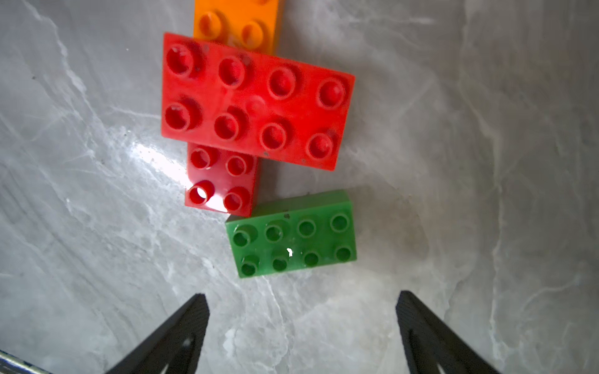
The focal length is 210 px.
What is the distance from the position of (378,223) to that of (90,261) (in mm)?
180

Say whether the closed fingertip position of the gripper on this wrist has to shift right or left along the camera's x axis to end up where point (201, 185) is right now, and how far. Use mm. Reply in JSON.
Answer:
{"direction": "left", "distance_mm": 45}

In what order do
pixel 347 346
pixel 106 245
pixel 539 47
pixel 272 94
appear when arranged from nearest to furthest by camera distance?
pixel 272 94
pixel 539 47
pixel 106 245
pixel 347 346

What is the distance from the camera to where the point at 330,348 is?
0.15 metres

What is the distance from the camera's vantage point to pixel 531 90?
10.8 centimetres

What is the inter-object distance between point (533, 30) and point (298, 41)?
113 millimetres

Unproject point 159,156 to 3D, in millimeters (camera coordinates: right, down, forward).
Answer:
(-76, -15, 115)

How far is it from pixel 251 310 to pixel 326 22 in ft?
0.53

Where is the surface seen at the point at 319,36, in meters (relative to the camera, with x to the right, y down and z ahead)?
(0.010, -0.067, 0.101)

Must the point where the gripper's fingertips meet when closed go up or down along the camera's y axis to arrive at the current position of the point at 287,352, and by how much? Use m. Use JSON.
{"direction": "down", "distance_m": 0.062}

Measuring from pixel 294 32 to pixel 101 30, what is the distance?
0.09 meters

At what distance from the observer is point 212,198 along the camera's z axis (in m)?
0.10

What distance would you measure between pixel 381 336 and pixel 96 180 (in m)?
0.20

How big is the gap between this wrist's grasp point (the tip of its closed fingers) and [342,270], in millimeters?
48

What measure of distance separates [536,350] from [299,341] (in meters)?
0.17

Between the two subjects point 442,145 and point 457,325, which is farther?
point 457,325

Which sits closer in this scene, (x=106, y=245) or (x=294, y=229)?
(x=294, y=229)

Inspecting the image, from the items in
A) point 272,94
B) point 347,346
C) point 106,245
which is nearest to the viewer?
point 272,94

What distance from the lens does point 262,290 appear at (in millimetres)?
138

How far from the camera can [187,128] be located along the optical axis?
71 mm

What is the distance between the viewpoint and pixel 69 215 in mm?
123

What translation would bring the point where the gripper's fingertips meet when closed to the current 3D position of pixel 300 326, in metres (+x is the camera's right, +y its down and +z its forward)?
(0.001, 0.040, 0.051)

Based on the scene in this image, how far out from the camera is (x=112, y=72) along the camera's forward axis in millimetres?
104

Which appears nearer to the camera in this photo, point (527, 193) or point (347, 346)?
point (527, 193)

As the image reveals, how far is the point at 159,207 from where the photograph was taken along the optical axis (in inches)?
4.83

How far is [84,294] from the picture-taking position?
0.14m

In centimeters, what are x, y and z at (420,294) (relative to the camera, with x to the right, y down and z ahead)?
(8.1, 6.7, 14.0)
